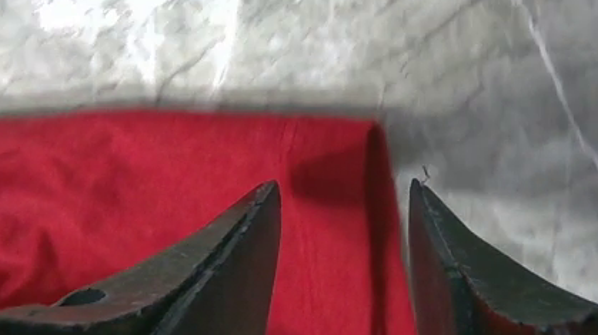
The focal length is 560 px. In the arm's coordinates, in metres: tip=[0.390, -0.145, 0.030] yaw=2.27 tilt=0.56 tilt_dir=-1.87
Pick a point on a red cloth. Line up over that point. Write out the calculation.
Red cloth: at (19, 211)
Spot straight below the gripper: (356, 176)
Error right in the image ~ -0.131 m
Error up in the image ~ -0.035 m
Image right, in the arm's axes = (cos(yaw), sin(yaw)) = (cos(2.27), sin(2.27)) = (-0.644, 0.765)
Image up, in the arm's axes = (-sin(yaw), cos(yaw)) = (-0.765, -0.644)
Move = error right * image right + error up * image up = -0.131 * (-0.644, 0.765) + (-0.035) * (-0.765, -0.644) = (0.111, -0.078) m
Goal = tip + move = (0.390, -0.145) + (0.111, -0.078) = (0.501, -0.223) m
Length of the move = sqrt(0.111**2 + (-0.078)**2) = 0.136 m
Lined up already (within 0.02 m)? 0.136 >= 0.02, so no
